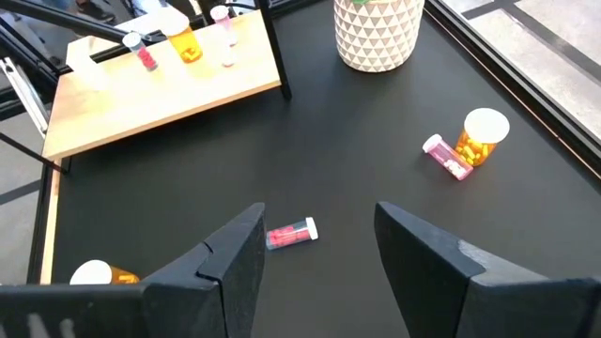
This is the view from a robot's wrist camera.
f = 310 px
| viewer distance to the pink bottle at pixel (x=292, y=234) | 37.3 cm |
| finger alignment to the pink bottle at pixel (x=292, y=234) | left: 1.9 cm, then down: 15.0 cm |
